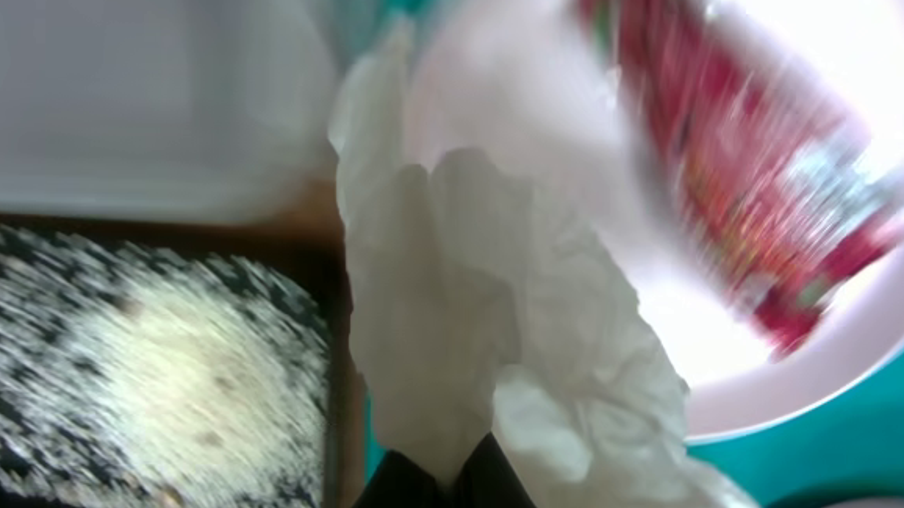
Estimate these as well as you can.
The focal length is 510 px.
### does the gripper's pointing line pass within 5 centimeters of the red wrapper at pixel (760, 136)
Nope.

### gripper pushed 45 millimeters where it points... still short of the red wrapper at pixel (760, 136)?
Yep.

